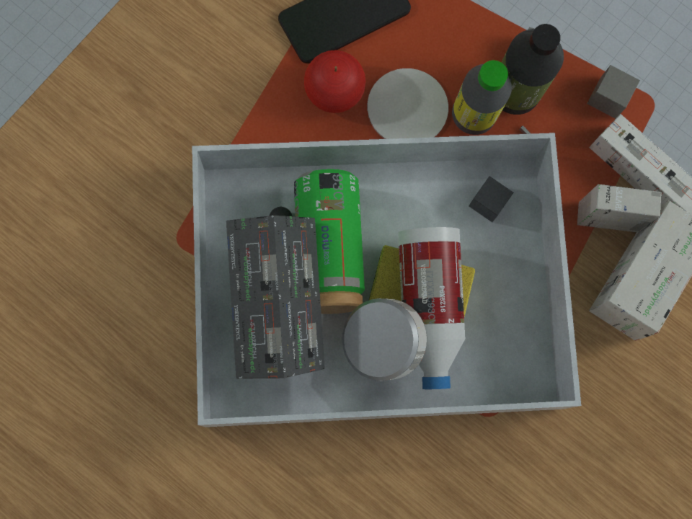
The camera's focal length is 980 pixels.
What's the camera's distance to the cube at (613, 91), in meters?

1.132

nearer the camera? the spot at pixel (315, 58) or the box at (274, 296)

box at (274, 296)

Please report the distance between the lens and the spot at pixel (456, 156). (in meters)

1.131

Tell me the distance from the camera to the can at (384, 339). (in meters)

1.003

What distance is the spot at pixel (479, 140) from the camera at, in meters?

1.076

What's the range from the camera to the spot at pixel (352, 99), in meters?

1.110

What's the camera's distance to the bottle at (435, 295), in meters?

1.024

